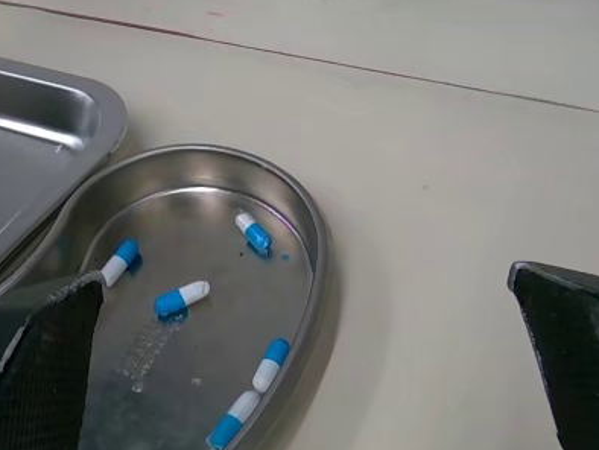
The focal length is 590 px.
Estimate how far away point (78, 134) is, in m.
0.298
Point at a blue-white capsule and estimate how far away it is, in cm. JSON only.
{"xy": [254, 231], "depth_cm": 23.9}
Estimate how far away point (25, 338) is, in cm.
6.9
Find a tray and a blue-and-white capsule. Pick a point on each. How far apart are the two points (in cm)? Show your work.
Tray: at (17, 133), depth ≈ 31.4 cm
Blue-and-white capsule: at (268, 377), depth ≈ 19.6 cm
Gap across the image ≈ 16.8 cm
Depth gap = 31.4 − 19.6 = 11.8 cm
Total distance = √(gap across the image² + depth gap²) = √(16.8² + 11.8²) = 20.5 cm
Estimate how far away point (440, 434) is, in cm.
17.8
